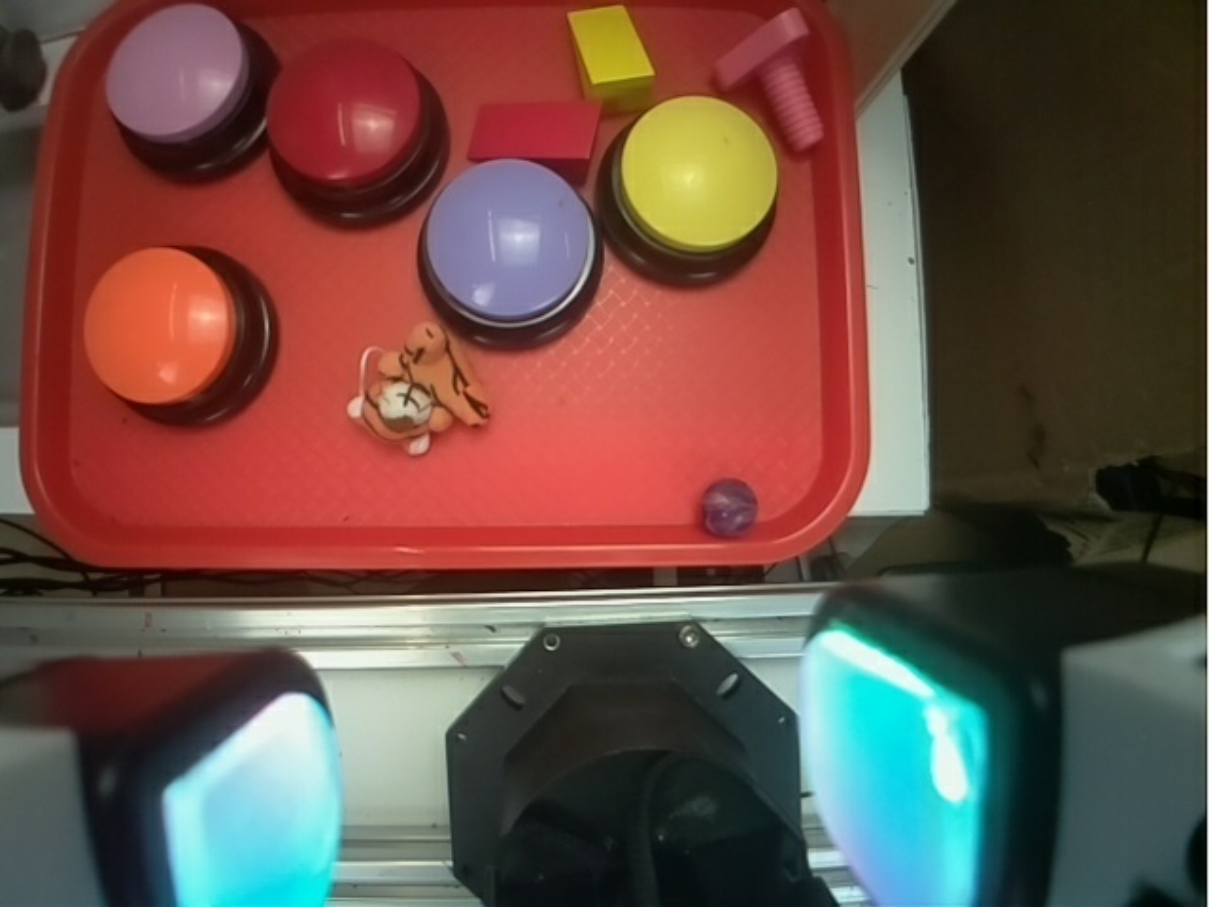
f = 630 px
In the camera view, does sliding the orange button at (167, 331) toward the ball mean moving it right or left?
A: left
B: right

B

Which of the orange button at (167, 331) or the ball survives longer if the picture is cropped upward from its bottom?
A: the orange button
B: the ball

A

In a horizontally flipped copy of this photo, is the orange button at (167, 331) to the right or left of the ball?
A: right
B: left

A

